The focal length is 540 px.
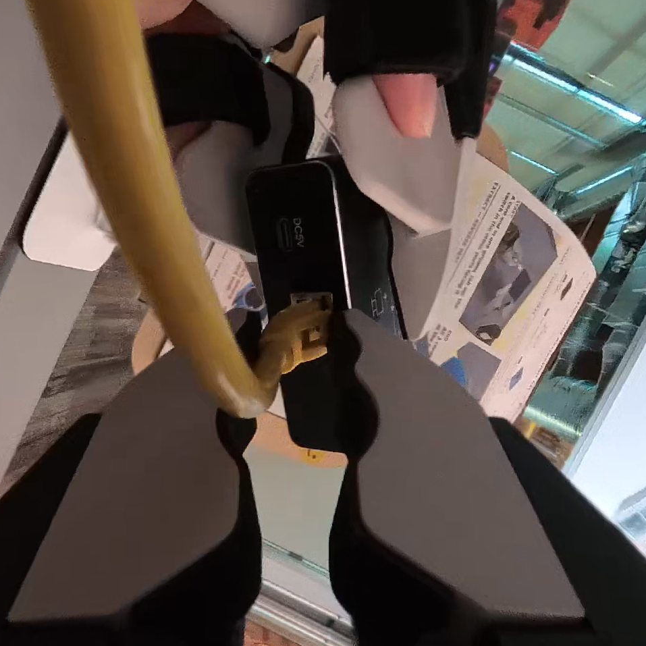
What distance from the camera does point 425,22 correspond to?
0.374 ft

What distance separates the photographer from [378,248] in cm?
15.2

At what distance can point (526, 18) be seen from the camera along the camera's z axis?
12.376ft

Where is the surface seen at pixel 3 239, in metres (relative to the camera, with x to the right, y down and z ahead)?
(-0.245, -0.063, 0.414)

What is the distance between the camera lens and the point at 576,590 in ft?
0.216

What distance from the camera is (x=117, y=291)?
2564 mm

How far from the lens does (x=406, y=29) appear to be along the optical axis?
0.374 ft

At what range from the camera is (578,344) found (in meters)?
4.403

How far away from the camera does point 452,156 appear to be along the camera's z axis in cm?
14.5

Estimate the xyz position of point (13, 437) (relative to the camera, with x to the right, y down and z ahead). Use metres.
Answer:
(-0.339, 0.127, 0.579)

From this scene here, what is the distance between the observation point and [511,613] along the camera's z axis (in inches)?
2.48

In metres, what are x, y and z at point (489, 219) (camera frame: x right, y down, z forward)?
(0.150, -0.091, 0.500)
